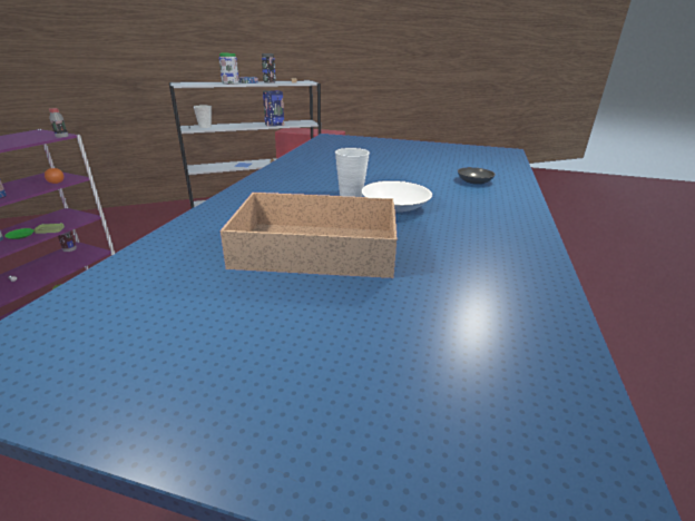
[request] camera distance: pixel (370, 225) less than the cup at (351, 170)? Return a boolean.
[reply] true
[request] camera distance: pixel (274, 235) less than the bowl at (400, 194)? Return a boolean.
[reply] true
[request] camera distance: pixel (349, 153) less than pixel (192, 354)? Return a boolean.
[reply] false
